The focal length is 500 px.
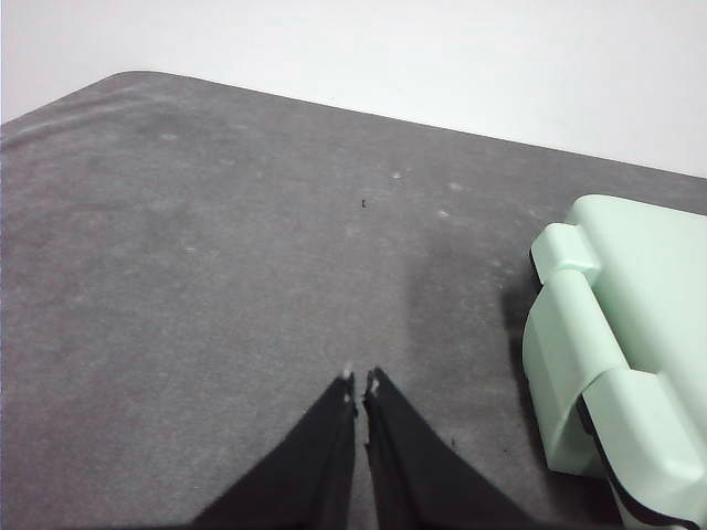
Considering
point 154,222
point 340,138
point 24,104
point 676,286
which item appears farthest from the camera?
point 24,104

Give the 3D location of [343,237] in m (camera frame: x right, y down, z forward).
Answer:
(-0.015, -0.022, 0.401)

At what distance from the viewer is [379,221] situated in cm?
43.4

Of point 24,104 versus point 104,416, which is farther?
point 24,104

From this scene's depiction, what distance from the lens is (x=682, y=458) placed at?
6.52 inches

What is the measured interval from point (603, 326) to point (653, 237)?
0.302 feet

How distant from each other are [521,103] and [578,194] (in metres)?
0.177

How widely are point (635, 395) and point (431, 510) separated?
0.154 m

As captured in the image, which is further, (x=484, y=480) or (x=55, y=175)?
(x=55, y=175)

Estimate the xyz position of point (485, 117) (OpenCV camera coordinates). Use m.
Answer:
(0.168, -0.201, 0.684)

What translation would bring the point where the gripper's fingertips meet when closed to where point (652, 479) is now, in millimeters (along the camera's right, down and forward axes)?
(95, 42, 44)

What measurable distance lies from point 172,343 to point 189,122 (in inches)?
13.69

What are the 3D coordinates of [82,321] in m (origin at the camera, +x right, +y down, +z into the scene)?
(-0.155, 0.031, 0.280)

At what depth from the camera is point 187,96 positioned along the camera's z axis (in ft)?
2.020

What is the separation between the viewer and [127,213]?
0.377 meters

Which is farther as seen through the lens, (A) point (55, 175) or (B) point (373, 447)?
(A) point (55, 175)

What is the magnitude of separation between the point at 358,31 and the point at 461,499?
651 millimetres

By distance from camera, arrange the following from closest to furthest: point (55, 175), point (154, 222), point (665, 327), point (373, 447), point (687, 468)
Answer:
point (373, 447) < point (687, 468) < point (665, 327) < point (154, 222) < point (55, 175)

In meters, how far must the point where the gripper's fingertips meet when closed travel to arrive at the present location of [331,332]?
0.184

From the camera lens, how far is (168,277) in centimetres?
32.3

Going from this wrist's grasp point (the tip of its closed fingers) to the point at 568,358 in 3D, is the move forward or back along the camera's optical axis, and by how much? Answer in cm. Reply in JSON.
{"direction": "forward", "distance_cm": 10.6}

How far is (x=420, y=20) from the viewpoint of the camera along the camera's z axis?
62.2cm

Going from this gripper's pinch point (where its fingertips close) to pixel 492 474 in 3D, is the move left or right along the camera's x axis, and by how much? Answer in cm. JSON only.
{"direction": "right", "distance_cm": 6.2}

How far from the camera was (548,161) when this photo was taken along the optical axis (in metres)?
0.642

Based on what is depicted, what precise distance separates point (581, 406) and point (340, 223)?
0.255 m

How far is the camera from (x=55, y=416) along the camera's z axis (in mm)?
229

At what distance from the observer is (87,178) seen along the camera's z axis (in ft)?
1.347
